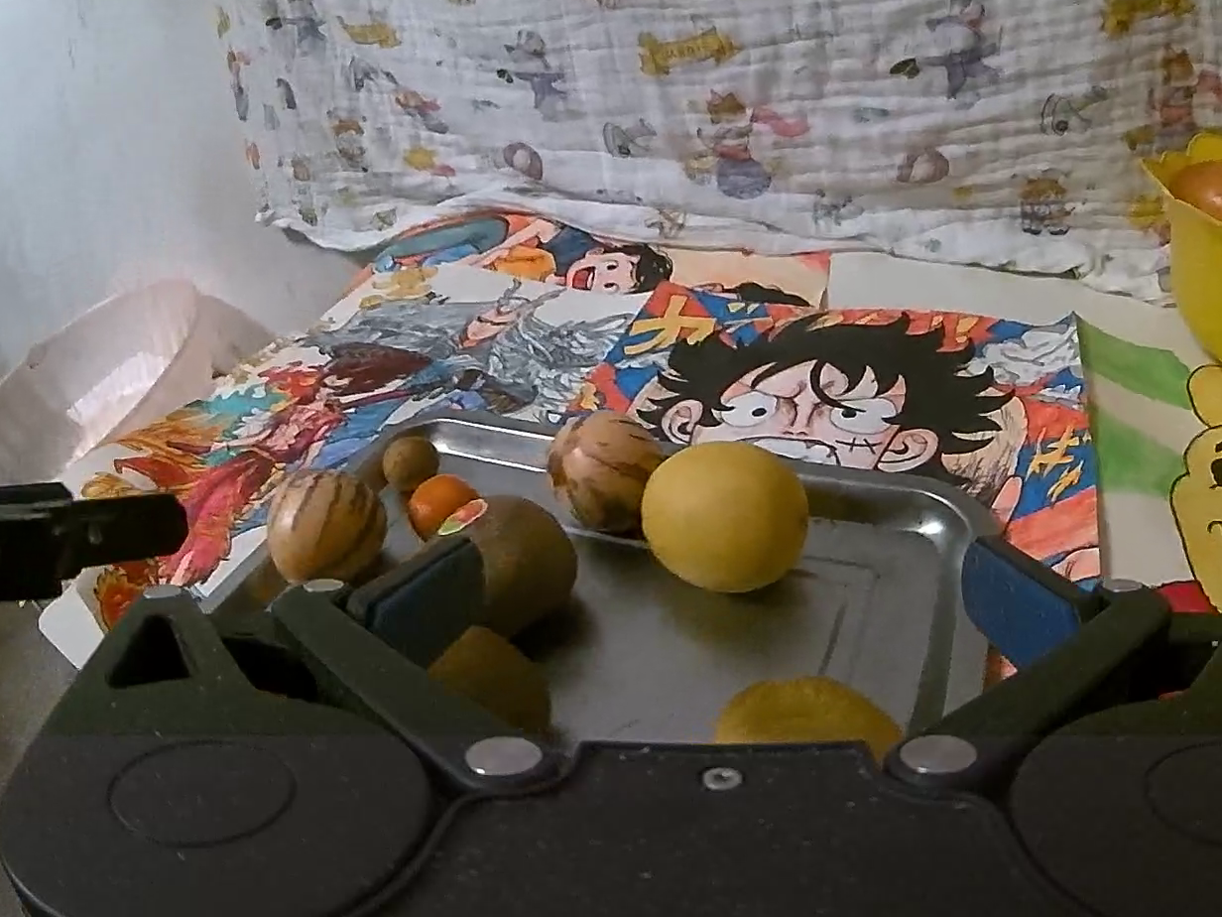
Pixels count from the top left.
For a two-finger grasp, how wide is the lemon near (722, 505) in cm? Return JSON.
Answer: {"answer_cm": 6.1}
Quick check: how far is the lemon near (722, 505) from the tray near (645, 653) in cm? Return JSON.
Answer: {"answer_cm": 6.2}
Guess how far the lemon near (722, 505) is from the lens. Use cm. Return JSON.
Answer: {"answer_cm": 25.5}
